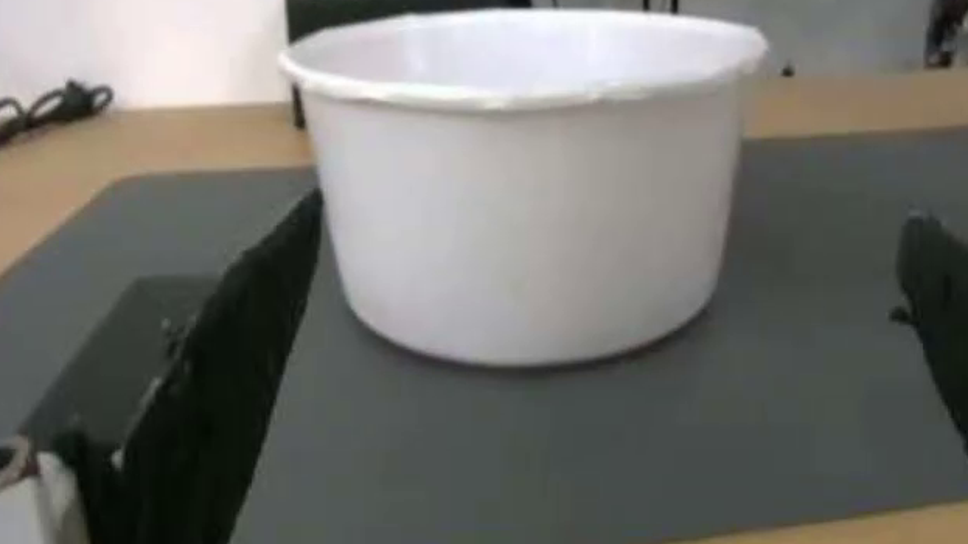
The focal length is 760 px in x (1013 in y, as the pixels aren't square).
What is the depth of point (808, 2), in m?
3.223
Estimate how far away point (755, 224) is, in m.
0.462
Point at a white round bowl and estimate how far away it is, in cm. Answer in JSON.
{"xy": [527, 170], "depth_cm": 29.0}
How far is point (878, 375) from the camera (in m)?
0.314
